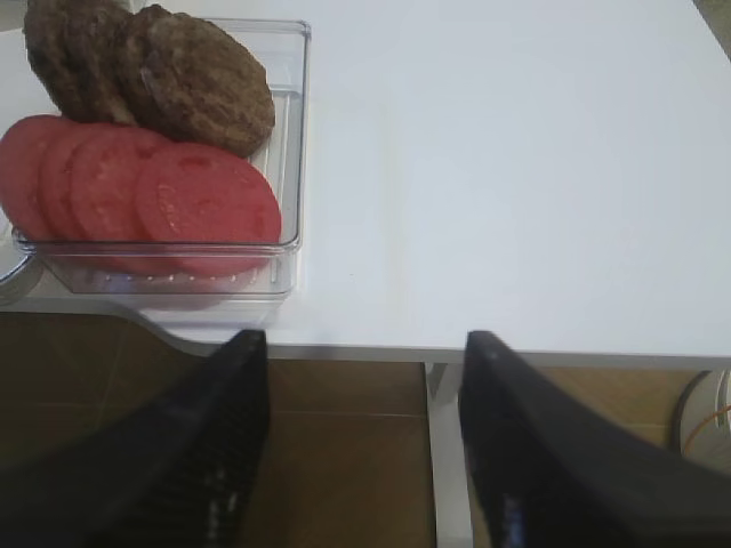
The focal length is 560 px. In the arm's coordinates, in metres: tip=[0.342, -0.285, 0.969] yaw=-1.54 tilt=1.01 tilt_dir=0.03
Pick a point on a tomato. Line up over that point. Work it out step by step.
Tomato: at (138, 187)
Going straight down, the gripper lands at: (366, 516)
Offset right in the picture ≈ -0.112 m
Offset up in the picture ≈ 0.138 m
Picture right, in the arm's axes = (cos(yaw), sin(yaw)) = (cos(-1.54), sin(-1.54)) = (0.031, -1.000)
Picture up, in the arm's axes = (-sin(yaw), cos(yaw)) = (1.000, 0.031)
Move = offset right × picture right + offset up × picture up = -0.112 × (0.031, -1.000) + 0.138 × (1.000, 0.031) = (0.135, 0.116) m
Goal = tip + move = (0.342, -0.285) + (0.135, 0.116) = (0.477, -0.169) m
Length of the move = √(0.135² + 0.116²) = 0.178 m
Lined up before the move (within 0.02 m)? 0.178 ≥ 0.02, so no
